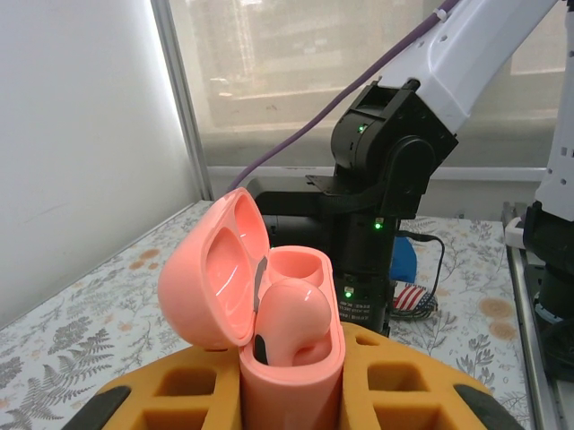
Depth estimate for point (108, 405), please. Answer in cm.
6.1
Point (522, 329) vs point (106, 116): is the first one nearer the camera? Yes or no?
yes
Report the depth difference of point (501, 116) with respect to point (428, 339). Answer in cm.
26.2
distance camera point (86, 148)
Answer in cm.
71.6
So how far away from us is point (127, 138) in this picture? Answer in cm.
80.2
